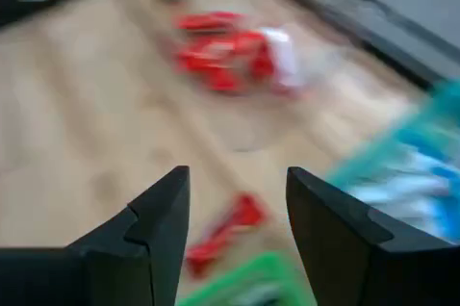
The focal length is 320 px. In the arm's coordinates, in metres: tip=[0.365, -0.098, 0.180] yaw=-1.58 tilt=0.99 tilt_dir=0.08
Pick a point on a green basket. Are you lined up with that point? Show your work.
Green basket: pixel (268, 268)
Spot straight below the gripper: (260, 269)
Gap right in the image ≈ 0.005 m
Gap up in the image ≈ 0.001 m
Image right, in the arm's axes = (cos(yaw), sin(yaw)) = (cos(-1.58), sin(-1.58)) = (-0.009, -1.000)
Image up, in the arm's axes = (-sin(yaw), cos(yaw)) = (1.000, -0.009)
Move = gap right · image right + gap up · image up = 0.005 · (-0.009, -1.000) + 0.001 · (1.000, -0.009) = (0.001, -0.005) m
Target = tip + move = (0.365, -0.098) + (0.001, -0.005) = (0.366, -0.103) m
Distance to move = √(0.001² + (-0.005)²) = 0.005 m
Lined up (within 0.02 m)? 0.005 < 0.02, so yes
